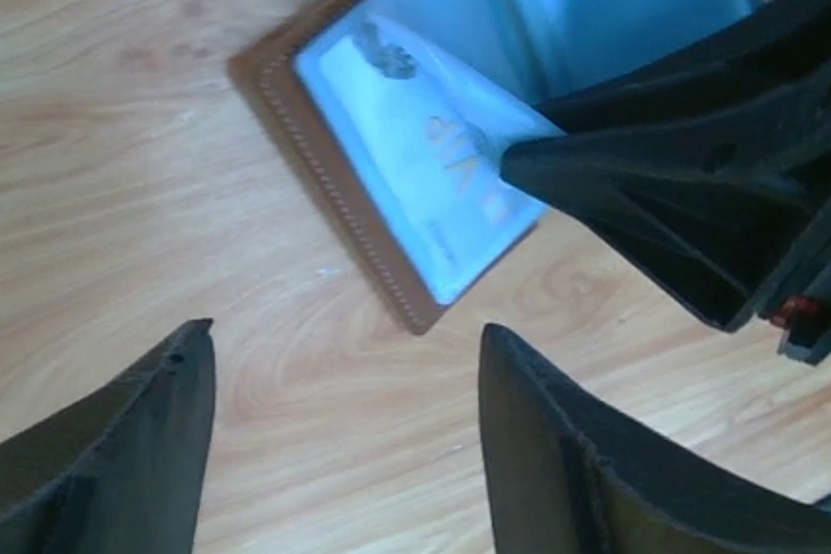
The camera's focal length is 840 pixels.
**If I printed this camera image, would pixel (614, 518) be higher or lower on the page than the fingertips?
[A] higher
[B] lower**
B

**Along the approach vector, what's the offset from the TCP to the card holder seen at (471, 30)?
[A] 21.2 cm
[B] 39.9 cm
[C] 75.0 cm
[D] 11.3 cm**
D

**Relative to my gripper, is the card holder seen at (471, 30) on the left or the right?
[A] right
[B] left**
A

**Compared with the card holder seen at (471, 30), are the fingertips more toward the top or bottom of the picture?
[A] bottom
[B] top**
A

